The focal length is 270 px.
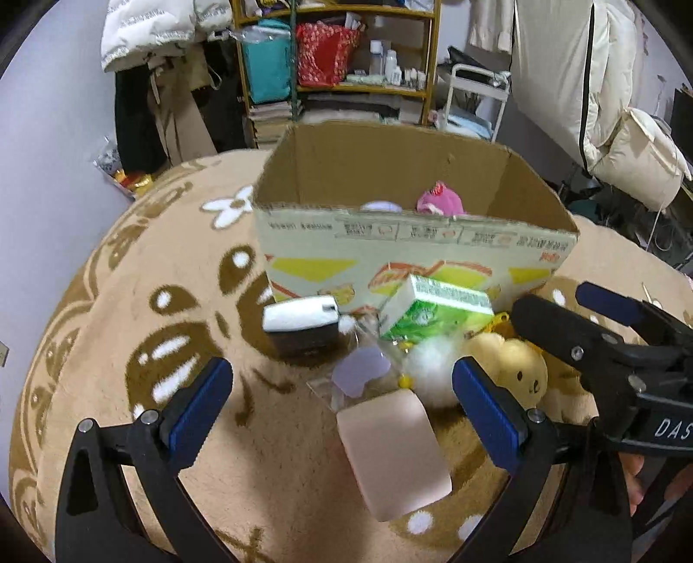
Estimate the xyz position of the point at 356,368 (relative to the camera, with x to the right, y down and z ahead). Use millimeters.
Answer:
(10, 63, 189)

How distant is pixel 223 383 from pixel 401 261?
0.415ft

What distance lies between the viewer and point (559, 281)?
0.838ft

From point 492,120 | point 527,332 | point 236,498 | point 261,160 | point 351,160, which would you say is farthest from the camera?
point 492,120

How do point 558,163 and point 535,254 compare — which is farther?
point 558,163

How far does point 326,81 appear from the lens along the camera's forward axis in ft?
2.45

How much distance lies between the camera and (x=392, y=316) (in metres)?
0.19

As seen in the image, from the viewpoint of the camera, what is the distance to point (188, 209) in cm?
32.1

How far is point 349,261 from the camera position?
0.17 m

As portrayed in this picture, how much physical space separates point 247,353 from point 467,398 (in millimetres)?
175

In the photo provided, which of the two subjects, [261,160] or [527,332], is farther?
[261,160]

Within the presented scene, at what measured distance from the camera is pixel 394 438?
0.425ft

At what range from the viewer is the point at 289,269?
0.581 ft

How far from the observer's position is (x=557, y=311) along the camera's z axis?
3.08 inches

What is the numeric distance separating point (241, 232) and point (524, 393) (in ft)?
1.01

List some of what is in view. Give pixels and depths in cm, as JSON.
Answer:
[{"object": "pink plush", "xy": [439, 202], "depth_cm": 25.3}, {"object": "black-and-white box", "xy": [301, 324], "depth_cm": 15.8}, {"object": "green carton", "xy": [438, 309], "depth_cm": 16.8}, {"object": "open cardboard box", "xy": [411, 246], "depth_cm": 15.8}, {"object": "yellow dog plush", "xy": [519, 373], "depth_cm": 14.2}, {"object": "white fluffy ball", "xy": [429, 367], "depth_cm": 17.3}]

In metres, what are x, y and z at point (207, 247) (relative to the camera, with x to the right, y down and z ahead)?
(-0.151, -0.039, 0.270)
